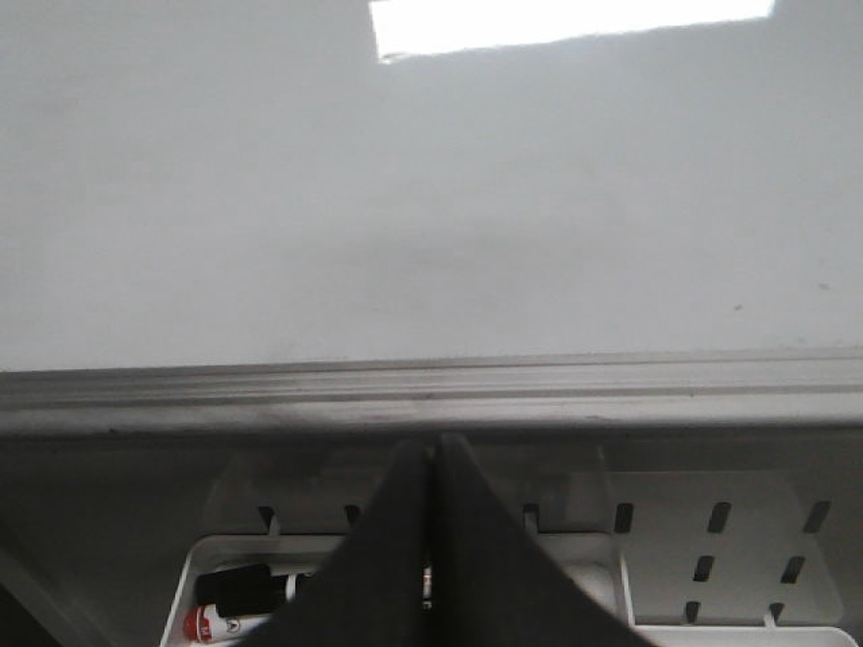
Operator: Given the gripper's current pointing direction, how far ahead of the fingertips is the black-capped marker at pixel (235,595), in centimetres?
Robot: 13.7
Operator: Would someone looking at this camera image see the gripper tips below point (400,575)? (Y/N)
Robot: N
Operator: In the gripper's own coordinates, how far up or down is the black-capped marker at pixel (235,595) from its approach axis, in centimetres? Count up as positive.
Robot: -15.4
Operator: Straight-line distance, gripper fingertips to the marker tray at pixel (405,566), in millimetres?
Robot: 43
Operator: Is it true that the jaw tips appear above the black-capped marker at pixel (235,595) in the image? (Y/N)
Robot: Y
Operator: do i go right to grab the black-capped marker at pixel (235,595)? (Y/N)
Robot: N
